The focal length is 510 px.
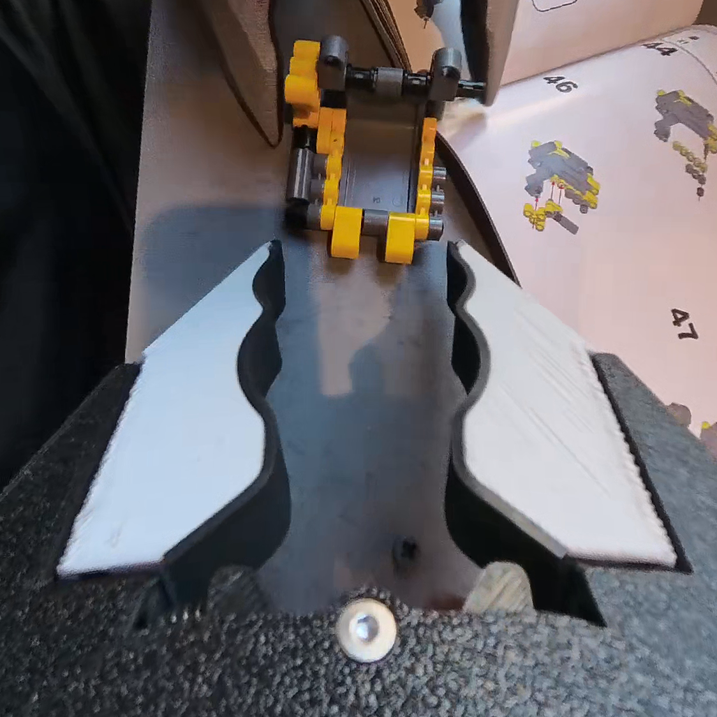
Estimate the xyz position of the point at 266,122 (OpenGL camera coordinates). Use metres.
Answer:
(-0.026, 0.070, -0.143)

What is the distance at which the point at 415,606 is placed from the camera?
149 mm

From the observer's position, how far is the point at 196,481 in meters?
0.074

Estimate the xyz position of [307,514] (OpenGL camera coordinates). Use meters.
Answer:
(-0.014, -0.041, -0.147)

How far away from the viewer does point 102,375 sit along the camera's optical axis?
0.496ft

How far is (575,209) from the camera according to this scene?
15.9 centimetres

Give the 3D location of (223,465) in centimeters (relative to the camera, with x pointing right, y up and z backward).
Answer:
(-1.9, -1.4, -7.6)

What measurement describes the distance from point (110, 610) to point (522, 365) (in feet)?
0.230

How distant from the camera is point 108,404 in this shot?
86 mm

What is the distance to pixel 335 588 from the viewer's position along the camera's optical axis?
0.146 m

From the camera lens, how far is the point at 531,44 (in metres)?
0.165

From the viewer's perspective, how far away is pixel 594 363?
9.3 centimetres

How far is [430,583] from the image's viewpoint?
0.493 ft
